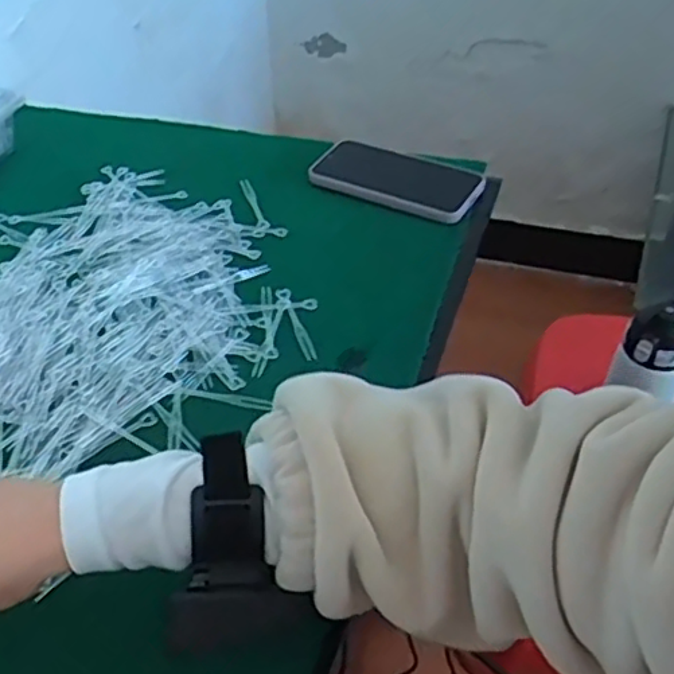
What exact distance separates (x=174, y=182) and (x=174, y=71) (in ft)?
3.34

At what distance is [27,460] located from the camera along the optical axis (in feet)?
1.62

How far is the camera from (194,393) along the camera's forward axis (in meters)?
0.54

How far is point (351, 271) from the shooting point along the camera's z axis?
0.64m

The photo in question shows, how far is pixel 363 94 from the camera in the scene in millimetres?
1651

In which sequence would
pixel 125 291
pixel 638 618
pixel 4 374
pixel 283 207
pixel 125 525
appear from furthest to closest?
pixel 283 207 → pixel 125 291 → pixel 4 374 → pixel 125 525 → pixel 638 618

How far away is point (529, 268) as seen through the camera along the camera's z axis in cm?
169.8

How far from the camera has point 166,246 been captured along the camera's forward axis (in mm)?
653

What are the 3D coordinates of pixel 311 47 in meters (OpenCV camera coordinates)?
(-0.055, -0.601, 1.578)

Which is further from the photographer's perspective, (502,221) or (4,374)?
(502,221)

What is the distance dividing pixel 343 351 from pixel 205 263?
0.509 feet

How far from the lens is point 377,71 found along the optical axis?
1576 millimetres

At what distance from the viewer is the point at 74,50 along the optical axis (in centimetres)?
156.1

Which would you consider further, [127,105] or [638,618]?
[127,105]

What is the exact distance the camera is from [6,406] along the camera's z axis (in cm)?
53.0

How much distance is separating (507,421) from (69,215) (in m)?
0.51

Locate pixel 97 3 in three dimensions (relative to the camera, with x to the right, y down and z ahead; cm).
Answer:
(-49.5, -68.9, 152.9)

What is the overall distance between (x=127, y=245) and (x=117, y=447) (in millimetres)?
228

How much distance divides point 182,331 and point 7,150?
37.3cm

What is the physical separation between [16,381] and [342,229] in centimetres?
29.9

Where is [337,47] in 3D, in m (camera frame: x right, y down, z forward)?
(-0.002, -0.591, 1.555)

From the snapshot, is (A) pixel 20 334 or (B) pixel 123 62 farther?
(B) pixel 123 62

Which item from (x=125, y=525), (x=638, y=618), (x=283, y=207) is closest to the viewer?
(x=638, y=618)
